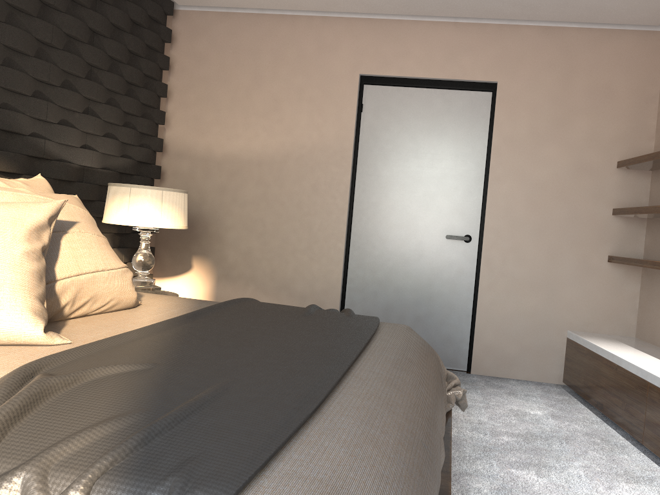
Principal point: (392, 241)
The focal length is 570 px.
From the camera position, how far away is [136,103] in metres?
3.79

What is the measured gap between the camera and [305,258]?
13.8ft

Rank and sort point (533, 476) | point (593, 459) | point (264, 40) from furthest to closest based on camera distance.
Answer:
point (264, 40)
point (593, 459)
point (533, 476)

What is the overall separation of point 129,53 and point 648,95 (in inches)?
138

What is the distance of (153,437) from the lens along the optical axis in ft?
3.13

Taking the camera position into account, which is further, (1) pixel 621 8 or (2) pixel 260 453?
(1) pixel 621 8

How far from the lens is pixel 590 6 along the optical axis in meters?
3.58

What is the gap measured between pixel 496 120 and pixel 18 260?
10.6 ft

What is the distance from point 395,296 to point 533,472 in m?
1.93

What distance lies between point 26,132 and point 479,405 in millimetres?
2838

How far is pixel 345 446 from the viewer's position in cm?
109

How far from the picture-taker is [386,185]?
418 centimetres

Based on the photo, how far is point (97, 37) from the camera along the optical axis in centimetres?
338

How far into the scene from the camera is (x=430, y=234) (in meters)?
4.15

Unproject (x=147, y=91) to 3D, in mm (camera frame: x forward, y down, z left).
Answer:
(3902, -1037, 1686)

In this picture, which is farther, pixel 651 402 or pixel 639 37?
pixel 639 37

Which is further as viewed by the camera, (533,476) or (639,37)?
(639,37)

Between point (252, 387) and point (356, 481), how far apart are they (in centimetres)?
36

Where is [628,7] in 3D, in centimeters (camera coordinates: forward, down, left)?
(355, -147, -148)

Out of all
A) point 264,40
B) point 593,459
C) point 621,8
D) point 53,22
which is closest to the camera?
point 593,459

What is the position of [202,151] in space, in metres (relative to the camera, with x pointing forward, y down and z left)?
(4.30, -0.68, 1.44)

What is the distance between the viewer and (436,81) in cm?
411

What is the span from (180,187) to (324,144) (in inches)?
45.7
